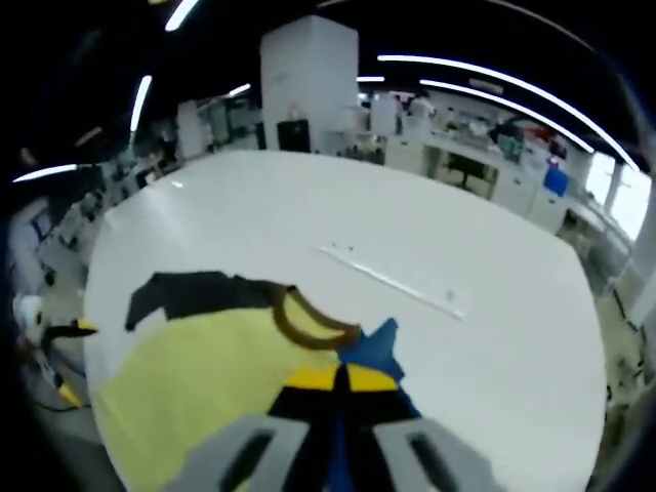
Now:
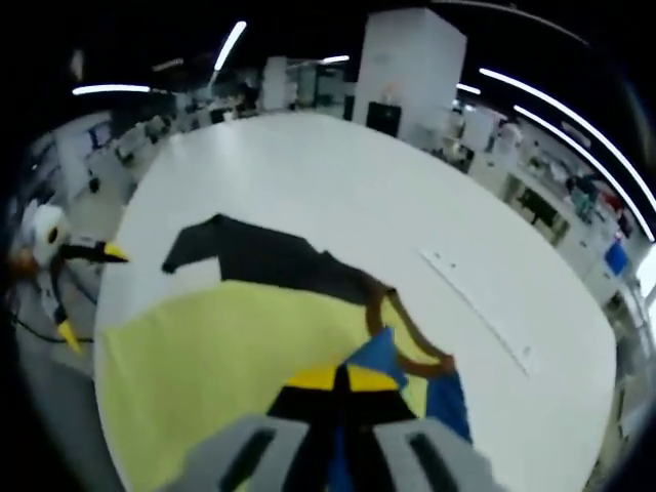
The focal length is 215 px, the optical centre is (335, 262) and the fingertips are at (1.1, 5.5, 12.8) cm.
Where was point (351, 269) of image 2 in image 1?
[255, 282]
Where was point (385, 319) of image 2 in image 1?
[289, 312]
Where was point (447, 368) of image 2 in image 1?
[353, 335]
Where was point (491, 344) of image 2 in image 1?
[407, 303]
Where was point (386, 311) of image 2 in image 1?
[289, 305]
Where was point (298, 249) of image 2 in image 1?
[216, 281]
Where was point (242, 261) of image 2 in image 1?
[179, 304]
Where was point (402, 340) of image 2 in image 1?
[307, 324]
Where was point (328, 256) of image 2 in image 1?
[238, 278]
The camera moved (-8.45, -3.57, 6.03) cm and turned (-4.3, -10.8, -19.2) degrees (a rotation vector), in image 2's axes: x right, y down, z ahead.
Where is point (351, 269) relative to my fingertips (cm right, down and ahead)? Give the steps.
Same point in image 1: (255, 282)
Lens distortion: small
Corrected for the turn = (255, 282) rotated by (4.3, 10.8, 19.2) degrees = (299, 246)
Disparity in x = 299 − 351 = -52 px
Pixels from centre = 299 − 335 = -36 px
Depth = (focal length × move right − pixels from centre × move ahead) ÷ disparity = (215 × (-8.45) − (-36) × 6.03) ÷ (-52) = (-1816.75 − (-217.08)) ÷ (-52) = -1599.67 ÷ (-52) = 30.8 cm
Right of the camera = (x − centre x) × depth ÷ focal length = (351 − 335) × 30.8 ÷ 215 = 2.3 cm
Down from the camera = (y − centre y) × depth ÷ focal length = (269 − 262) × 30.8 ÷ 215 = 1.0 cm
Offset = (right, down, depth) − fingertips = (2.3, 1.0, 30.8) − (1.1, 5.5, 12.8) = (1.2, -4.5, 18.0) cm
Is that point where the fingertips would close? no
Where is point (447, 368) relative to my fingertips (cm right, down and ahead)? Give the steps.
Same point in image 1: (353, 335)
Lens distortion: too large to triangulate
Depth by eye ≈ 20.5 cm
Right of the camera ≈ 13.0 cm
Down from the camera ≈ 12.3 cm
Offset = (right, down, depth) − fingertips = (13.0, 12.3, 20.5) − (1.1, 5.5, 12.8) = (11.9, 6.8, 7.7) cm
Is that point where the fingertips would close? no
